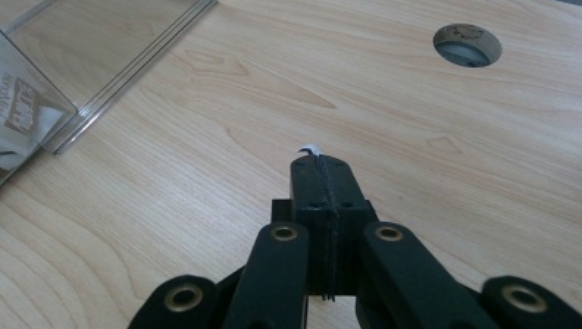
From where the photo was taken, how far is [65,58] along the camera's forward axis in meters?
0.260

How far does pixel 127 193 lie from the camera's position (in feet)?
0.640

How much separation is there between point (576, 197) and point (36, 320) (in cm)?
29.7

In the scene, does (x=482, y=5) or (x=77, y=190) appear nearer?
(x=77, y=190)

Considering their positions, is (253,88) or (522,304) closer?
(522,304)

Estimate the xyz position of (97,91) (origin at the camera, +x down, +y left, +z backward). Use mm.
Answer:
(-55, 146, -238)

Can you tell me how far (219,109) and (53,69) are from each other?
0.150 meters

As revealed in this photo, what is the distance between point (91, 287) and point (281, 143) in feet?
0.436

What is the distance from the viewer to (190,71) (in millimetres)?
244

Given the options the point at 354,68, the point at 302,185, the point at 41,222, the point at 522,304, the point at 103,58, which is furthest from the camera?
the point at 103,58

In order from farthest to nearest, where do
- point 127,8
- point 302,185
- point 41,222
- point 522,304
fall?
point 127,8
point 41,222
point 302,185
point 522,304

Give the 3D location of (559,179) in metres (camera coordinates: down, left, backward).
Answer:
(0.009, -0.155, -0.184)

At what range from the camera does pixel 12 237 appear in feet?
0.606

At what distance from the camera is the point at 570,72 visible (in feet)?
0.727

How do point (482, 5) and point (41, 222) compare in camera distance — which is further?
point (482, 5)

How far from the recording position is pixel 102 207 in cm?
19.1

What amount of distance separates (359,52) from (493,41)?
106 millimetres

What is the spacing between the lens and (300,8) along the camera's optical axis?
27.4cm

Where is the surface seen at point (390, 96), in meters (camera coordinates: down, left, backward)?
(-0.047, -0.069, -0.221)

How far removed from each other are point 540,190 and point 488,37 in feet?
0.439

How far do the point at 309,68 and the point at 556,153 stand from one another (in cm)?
16.7

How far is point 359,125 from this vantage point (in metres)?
0.210

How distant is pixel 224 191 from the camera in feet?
0.629
